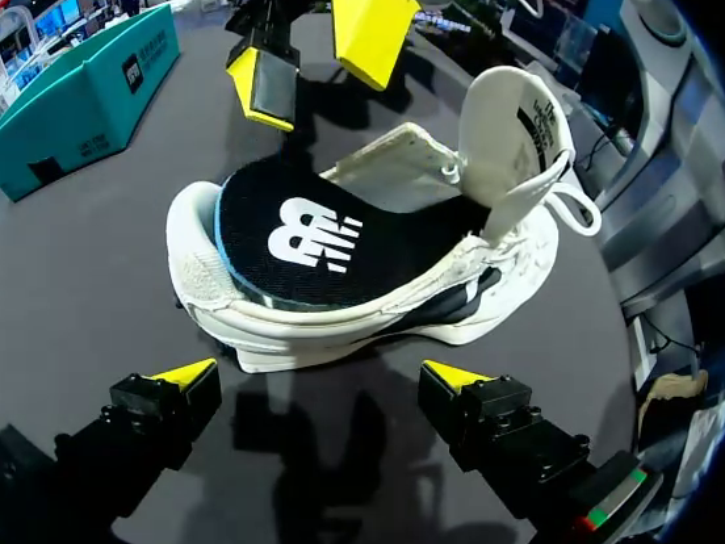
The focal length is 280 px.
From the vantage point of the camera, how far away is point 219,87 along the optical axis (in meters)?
0.307

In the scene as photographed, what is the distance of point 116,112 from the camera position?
0.195 meters

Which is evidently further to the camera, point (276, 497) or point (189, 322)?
point (189, 322)

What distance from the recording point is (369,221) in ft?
0.482

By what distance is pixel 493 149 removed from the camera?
117 mm

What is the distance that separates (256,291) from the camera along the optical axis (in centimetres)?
9.2

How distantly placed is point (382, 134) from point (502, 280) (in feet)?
0.713

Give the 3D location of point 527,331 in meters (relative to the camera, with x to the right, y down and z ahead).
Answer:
(0.152, 0.055, 0.219)

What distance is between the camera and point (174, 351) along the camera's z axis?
6.44 inches

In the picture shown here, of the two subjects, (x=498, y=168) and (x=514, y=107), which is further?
(x=498, y=168)

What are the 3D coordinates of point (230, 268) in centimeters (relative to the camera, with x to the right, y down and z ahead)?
(-4.4, -0.1, 8.5)

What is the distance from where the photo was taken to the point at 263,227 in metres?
0.096

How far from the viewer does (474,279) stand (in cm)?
14.7

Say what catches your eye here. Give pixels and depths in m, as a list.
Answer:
- tongue (512,124): 0.099 m
- dark insole (304,241): 0.111 m

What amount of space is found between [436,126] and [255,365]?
1.128 ft

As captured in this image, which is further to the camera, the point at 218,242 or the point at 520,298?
the point at 520,298

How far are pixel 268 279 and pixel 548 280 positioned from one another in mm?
279

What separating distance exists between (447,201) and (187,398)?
169mm
